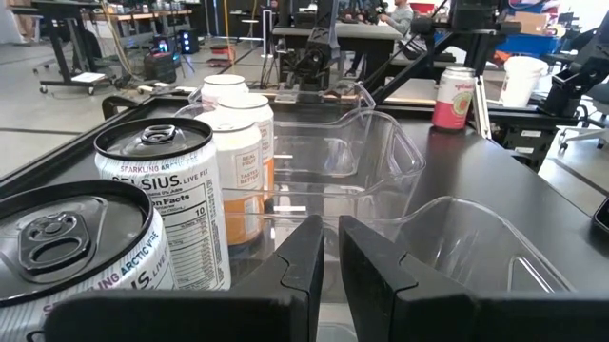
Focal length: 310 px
The gripper must shift which way to line up with the white can at (238,138), left or right?
(A) right
(B) left
(B)
Depth estimate for the white can at (238,138), please.
(A) 3.3 centimeters
(B) 12.7 centimeters
(C) 6.4 centimeters
(D) 25.1 centimeters
(D)
